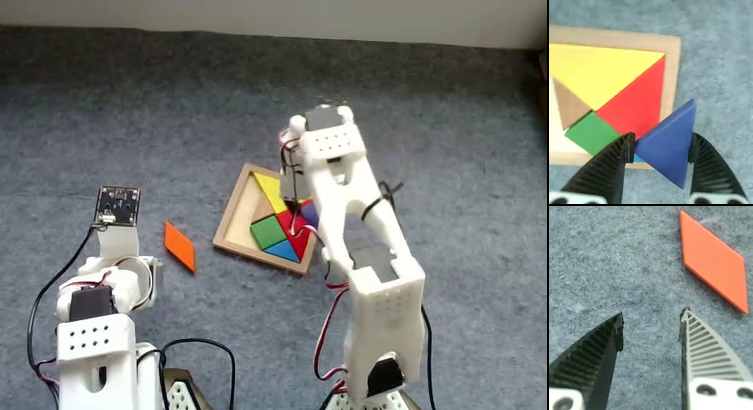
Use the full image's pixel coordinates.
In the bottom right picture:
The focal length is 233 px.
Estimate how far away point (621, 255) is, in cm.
15.7
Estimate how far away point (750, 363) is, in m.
0.14
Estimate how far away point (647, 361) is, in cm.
15.2
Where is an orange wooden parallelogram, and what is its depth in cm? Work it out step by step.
Location: (713, 261)
Edges: (700, 278), (727, 245)
Span in pixels = sqrt((727 - 700)^2 + (278 - 245)^2) = 43 px
Actual span ≈ 2.6 cm
Distance from the camera = focal length * actual span / span in pixels = 233 * 2.6 / 43 = 14.1 cm
